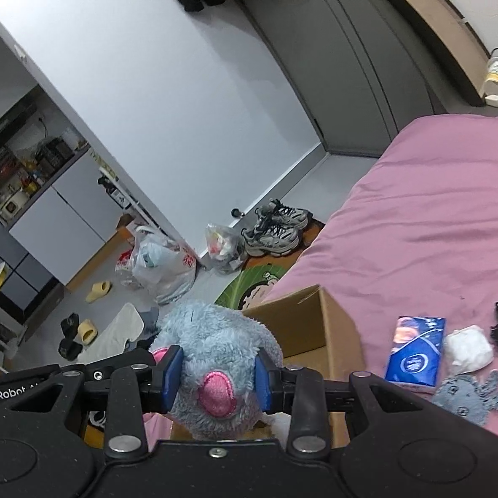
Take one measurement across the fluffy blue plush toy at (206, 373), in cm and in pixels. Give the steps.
Actual span: about 6.1 cm
Endpoints: (184, 427), (234, 309)
Span in pixels = sqrt((234 - 184)^2 + (427 - 309)^2) = 128 px
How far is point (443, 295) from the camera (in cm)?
26.9
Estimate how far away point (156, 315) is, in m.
1.412
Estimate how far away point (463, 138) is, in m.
0.364
